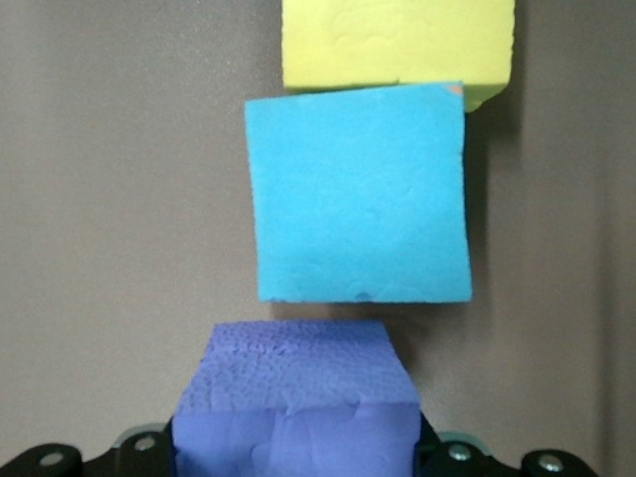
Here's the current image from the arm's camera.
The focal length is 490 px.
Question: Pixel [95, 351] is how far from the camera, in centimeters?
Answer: Around 21.8 centimeters.

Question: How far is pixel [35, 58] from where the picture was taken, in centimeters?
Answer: Around 20.1 centimeters.

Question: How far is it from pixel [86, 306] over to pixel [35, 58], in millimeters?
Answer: Around 106 millimeters.

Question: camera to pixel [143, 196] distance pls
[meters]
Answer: Around 0.205 meters.

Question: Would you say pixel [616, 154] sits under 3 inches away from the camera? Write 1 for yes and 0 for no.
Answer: 0

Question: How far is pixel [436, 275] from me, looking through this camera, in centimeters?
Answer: Around 13.0 centimeters.

